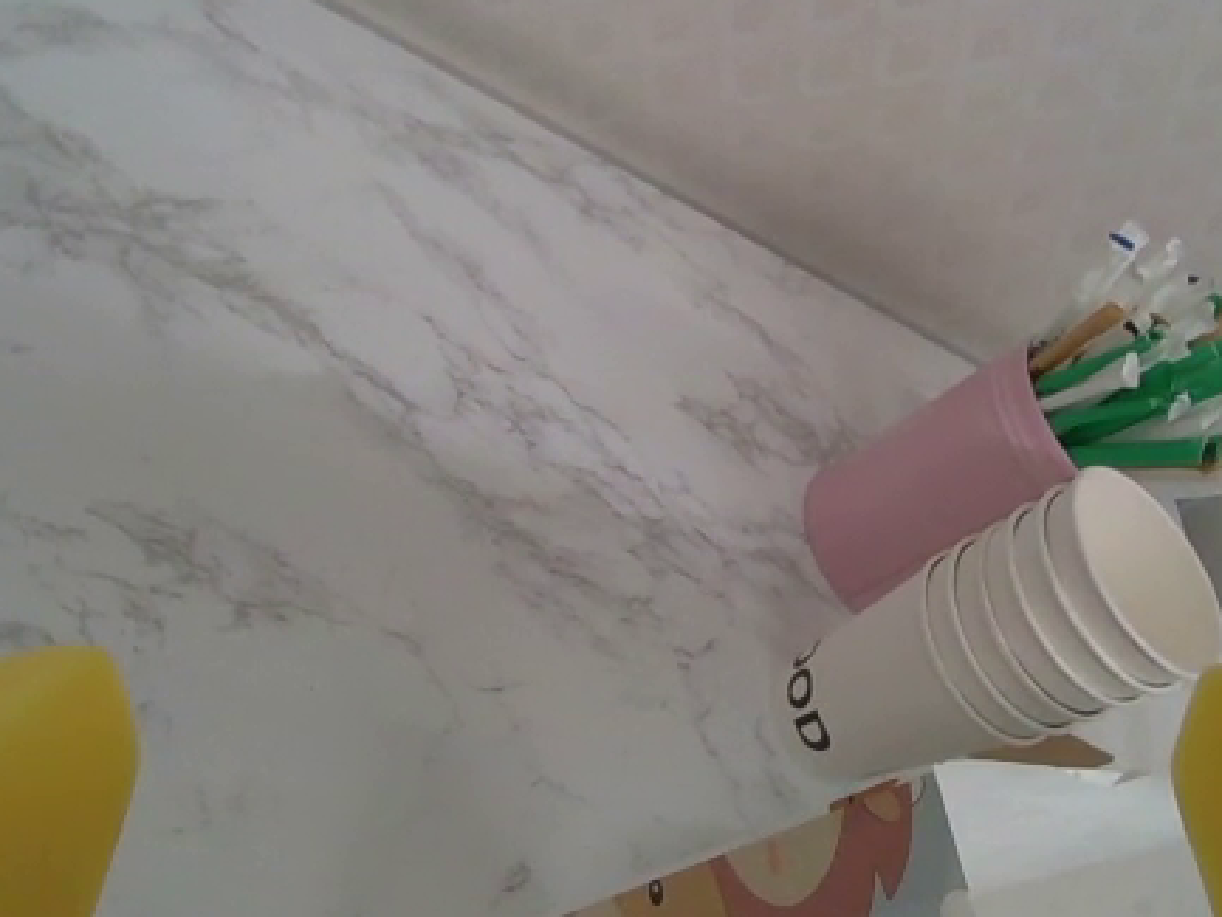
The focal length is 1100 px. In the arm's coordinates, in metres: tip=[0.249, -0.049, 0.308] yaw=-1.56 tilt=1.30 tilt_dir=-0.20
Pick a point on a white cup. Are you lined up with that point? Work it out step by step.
White cup: at (864, 701)
Going straight down, the gripper lands: below the image
Error right in the image ~ 0.294 m
Error up in the image ~ 0.171 m
Image right, in the arm's axes = (cos(yaw), sin(yaw)) = (cos(-1.56), sin(-1.56)) = (0.011, -1.000)
Image up, in the arm's axes = (-sin(yaw), cos(yaw)) = (1.000, 0.011)
Move = error right * image right + error up * image up = 0.294 * (0.011, -1.000) + 0.171 * (1.000, 0.011) = (0.174, -0.292) m
New position = tip + move = (0.249, -0.049) + (0.174, -0.292) = (0.423, -0.341) m
Distance to move = sqrt(0.174**2 + (-0.292)**2) = 0.340 m
Lined up (within 0.02 m)? 0.340 >= 0.02, so no
